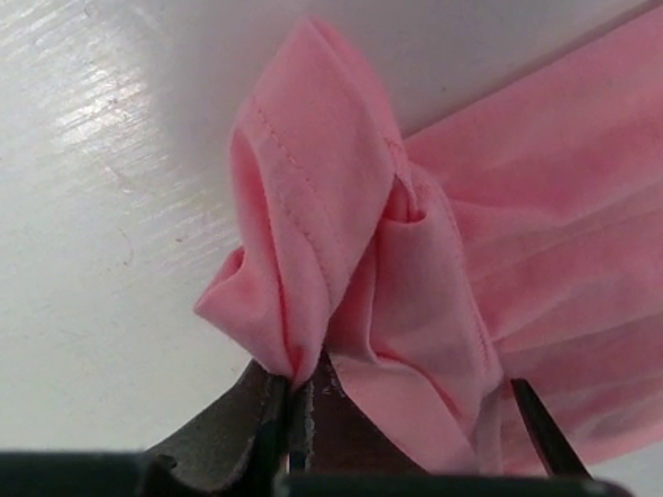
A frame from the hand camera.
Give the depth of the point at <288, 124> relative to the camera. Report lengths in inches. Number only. 4.6
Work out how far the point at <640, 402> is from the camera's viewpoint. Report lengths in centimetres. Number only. 21.9
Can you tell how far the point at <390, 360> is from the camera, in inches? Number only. 6.0
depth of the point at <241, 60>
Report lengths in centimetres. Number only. 12.6
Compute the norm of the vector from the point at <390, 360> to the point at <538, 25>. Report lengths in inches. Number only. 3.3
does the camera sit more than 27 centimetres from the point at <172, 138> no
